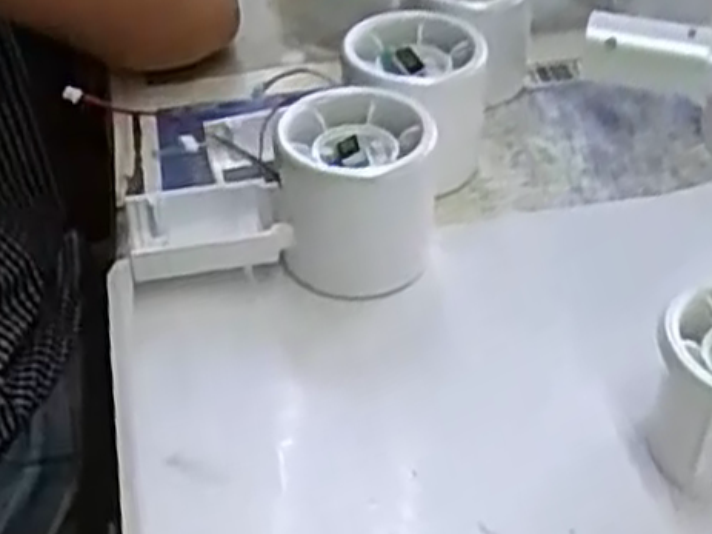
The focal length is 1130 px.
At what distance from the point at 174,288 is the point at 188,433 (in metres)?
0.065

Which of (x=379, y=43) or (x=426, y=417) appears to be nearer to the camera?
(x=426, y=417)

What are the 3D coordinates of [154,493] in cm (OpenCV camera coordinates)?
(-6.4, 7.1, 35.7)

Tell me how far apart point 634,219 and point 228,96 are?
0.196m

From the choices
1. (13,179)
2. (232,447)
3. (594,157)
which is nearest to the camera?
(232,447)

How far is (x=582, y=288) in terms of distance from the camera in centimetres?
41.5

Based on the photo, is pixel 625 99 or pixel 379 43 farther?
pixel 625 99

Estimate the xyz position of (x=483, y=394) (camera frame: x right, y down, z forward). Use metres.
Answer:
(0.043, 0.043, 0.382)

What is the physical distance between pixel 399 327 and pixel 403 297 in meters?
0.014

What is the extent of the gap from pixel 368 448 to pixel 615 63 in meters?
0.221

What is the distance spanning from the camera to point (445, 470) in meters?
0.360

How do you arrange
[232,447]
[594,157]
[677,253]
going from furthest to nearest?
[594,157], [677,253], [232,447]

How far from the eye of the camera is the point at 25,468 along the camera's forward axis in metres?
0.588

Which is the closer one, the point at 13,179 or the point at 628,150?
the point at 628,150

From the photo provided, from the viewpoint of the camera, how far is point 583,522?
345 mm

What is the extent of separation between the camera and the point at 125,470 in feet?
1.196

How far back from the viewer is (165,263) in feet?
1.335

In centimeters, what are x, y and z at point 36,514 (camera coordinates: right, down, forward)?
(-16.5, 12.8, 58.7)

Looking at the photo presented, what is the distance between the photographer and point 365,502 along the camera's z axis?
34.9cm

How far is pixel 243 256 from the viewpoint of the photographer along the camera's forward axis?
41.2 centimetres

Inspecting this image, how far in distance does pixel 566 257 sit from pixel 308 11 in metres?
0.204

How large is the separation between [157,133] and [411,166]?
15.2 cm

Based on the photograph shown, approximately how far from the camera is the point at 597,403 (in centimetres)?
37.9
